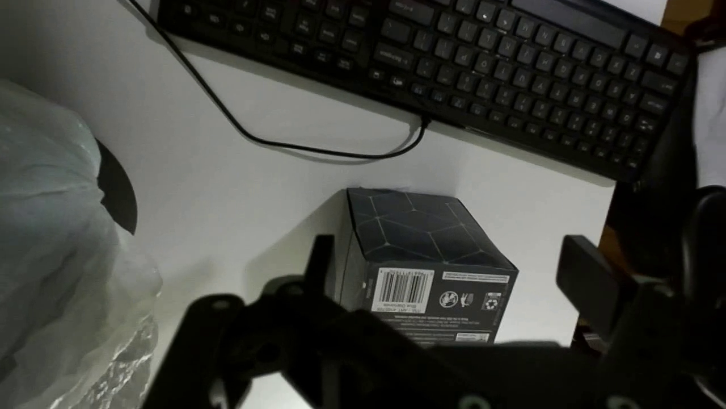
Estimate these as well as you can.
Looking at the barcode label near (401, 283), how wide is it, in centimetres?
It measures about 4.0 centimetres.
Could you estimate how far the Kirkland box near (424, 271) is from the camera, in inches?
The Kirkland box near (424, 271) sits about 11.4 inches away.
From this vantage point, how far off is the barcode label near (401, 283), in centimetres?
28.8 centimetres from the camera.
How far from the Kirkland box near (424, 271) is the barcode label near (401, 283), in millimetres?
It's about 18 millimetres.
